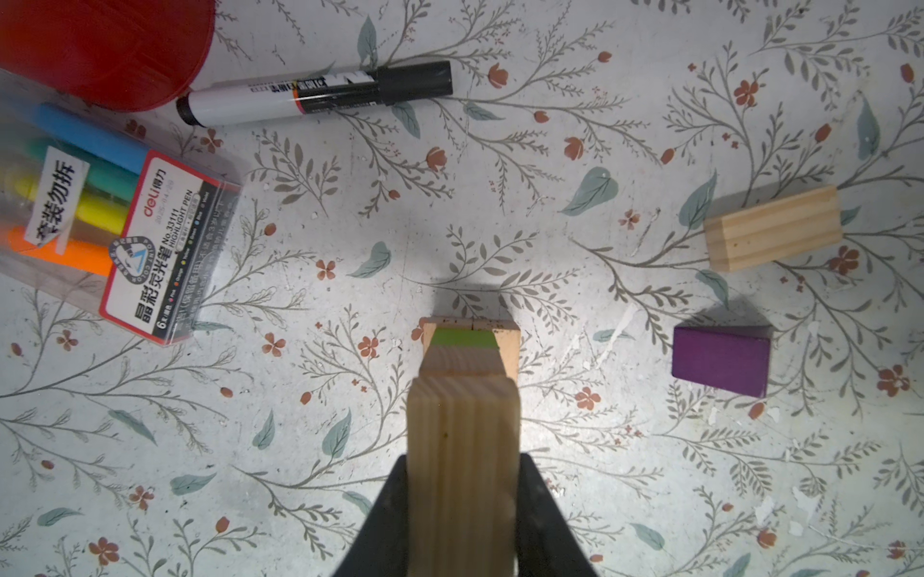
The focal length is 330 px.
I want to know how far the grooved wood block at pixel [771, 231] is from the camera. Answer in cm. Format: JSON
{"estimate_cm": 17.2}
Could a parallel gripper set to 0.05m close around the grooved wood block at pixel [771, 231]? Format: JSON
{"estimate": true}
